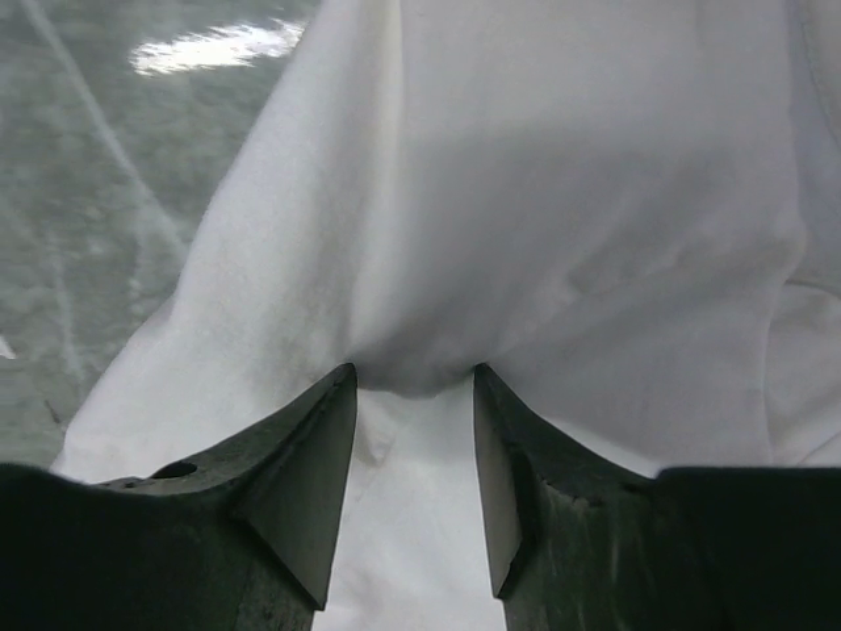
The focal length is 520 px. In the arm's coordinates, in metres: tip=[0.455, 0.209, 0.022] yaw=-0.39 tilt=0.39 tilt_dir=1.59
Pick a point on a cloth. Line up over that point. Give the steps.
Cloth: at (565, 193)
Spot straight below the gripper: (413, 372)
Gap right in the picture ≈ 0.037 m
Gap up in the picture ≈ 0.054 m
Picture right, in the arm's axes = (cos(yaw), sin(yaw)) = (cos(-0.39), sin(-0.39)) = (0.925, -0.380)
Picture up, in the arm's axes = (-sin(yaw), cos(yaw)) = (0.380, 0.925)
Move = gap right × picture right + gap up × picture up = 0.037 × (0.925, -0.380) + 0.054 × (0.380, 0.925) = (0.055, 0.036) m
Goal = tip + move = (0.455, 0.209) + (0.055, 0.036) = (0.510, 0.245) m
Length of the move = √(0.055² + 0.036²) = 0.066 m
Lined up before moving (within 0.02 m)? 0.066 ≥ 0.02, so no
